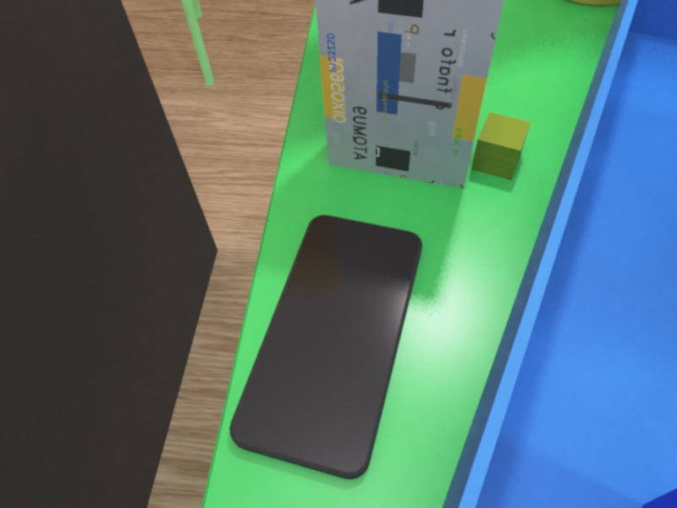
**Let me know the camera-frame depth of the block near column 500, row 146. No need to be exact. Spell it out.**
Thirty-seven centimetres.

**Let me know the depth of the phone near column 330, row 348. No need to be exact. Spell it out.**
Thirty-two centimetres.

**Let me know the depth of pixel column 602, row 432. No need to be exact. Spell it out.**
Twenty-nine centimetres.

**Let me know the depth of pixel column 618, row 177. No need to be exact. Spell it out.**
Thirty-nine centimetres.

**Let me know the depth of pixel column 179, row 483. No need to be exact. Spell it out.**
One hundred nine centimetres.

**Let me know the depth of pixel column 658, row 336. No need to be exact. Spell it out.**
Thirty-two centimetres.

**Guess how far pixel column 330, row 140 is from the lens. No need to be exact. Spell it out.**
Thirty-nine centimetres.

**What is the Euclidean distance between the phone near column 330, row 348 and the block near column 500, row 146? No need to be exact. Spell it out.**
Eighteen centimetres.

